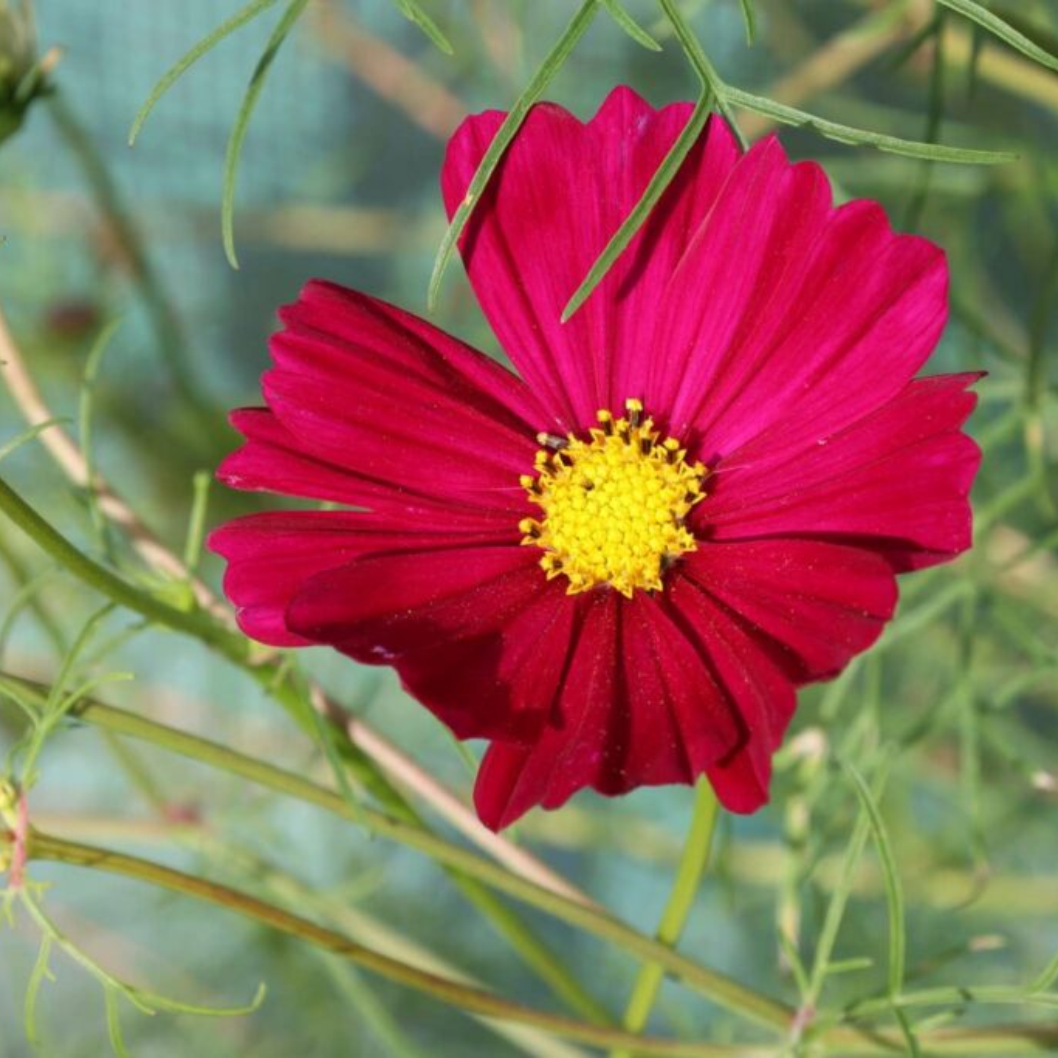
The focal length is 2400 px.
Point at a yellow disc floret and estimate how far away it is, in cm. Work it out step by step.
Pixel: (614, 504)
Opposite edges: (567, 592), (659, 432)
Apparent size = √((659 − 567)² + (592 − 432)²) = 185 px
Real size ≈ 1.8 cm
Depth = focal length × real size ÷ apparent size = 2400 × 1.8 ÷ 185 = 23.4 cm
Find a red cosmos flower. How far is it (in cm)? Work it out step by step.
Pixel: (617, 463)
Opposite edges: (267, 642), (947, 279)
Apparent size = √((947 − 267)² + (642 − 279)²) = 771 px
Real size ≈ 7.0 cm
Depth = focal length × real size ÷ apparent size = 2400 × 7.0 ÷ 771 = 21.8 cm
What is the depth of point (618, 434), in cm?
23.7
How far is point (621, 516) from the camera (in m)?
0.231
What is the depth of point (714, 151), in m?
0.210
